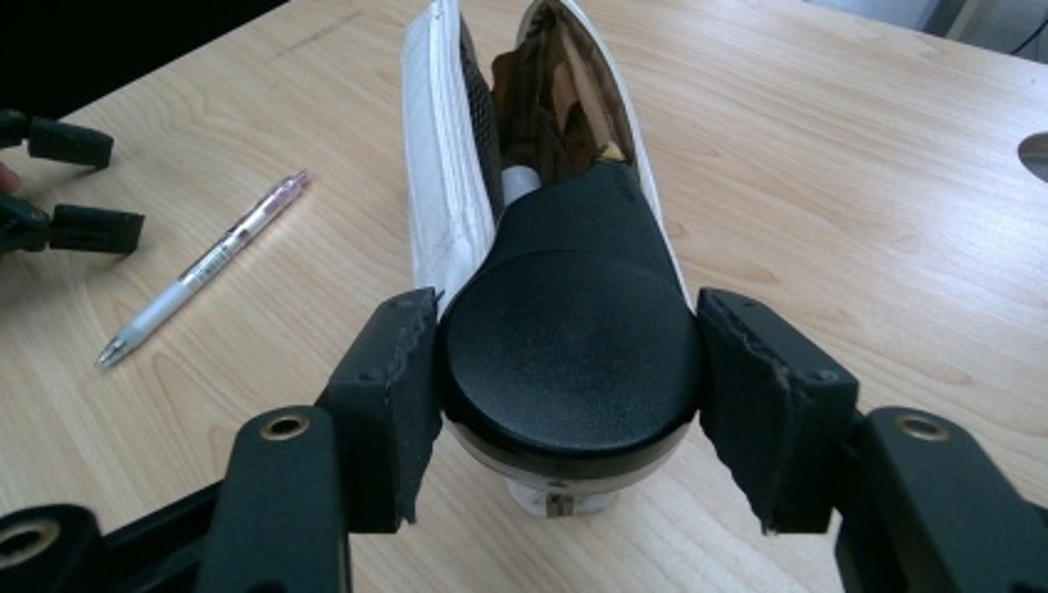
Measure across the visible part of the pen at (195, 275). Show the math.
True span ~ 14.4 cm
Opposite edges: (100, 364), (306, 174)
Apparent span = sqrt((306 - 100)**2 + (364 - 174)**2) = 280 px
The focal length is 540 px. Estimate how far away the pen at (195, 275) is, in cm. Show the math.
Distance = focal length * true span / apparent span = 540 * 14.4 / 280 = 27.8 cm
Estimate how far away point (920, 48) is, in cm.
34.7
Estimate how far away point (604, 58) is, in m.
0.185
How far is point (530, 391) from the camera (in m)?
0.083
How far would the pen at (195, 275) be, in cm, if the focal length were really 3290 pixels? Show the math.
Distance = focal length * true span / apparent span = 3290 * 14.4 / 280 = 169.2 cm
